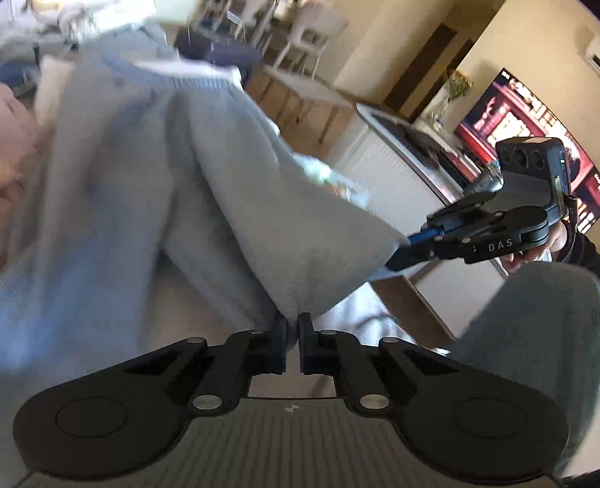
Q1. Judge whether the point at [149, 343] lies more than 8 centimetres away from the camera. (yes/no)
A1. yes

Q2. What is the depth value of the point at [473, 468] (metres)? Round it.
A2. 0.03

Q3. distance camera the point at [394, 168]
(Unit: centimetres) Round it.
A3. 72

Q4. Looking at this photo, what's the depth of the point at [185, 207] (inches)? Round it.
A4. 8

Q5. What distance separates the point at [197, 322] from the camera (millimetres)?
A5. 209

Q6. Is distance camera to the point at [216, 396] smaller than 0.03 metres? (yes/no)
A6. no

